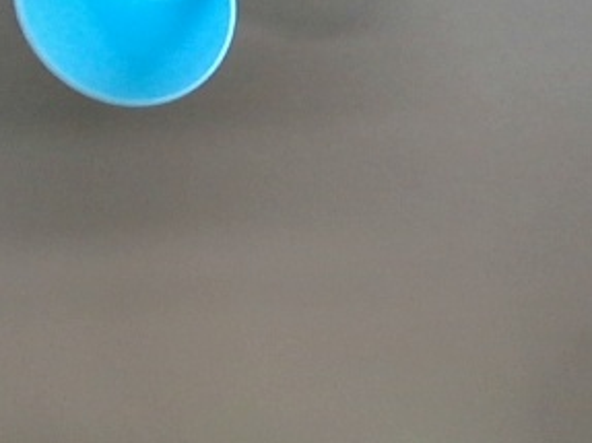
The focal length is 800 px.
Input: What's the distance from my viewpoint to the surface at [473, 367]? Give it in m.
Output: 0.476 m
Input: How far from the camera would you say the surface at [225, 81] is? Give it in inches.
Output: 14.9 in
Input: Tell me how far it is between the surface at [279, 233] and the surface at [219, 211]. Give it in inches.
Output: 1.3 in
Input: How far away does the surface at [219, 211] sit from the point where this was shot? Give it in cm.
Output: 42.0 cm
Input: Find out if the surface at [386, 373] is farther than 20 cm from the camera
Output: yes
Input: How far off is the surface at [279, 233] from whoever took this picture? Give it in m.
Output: 0.427 m
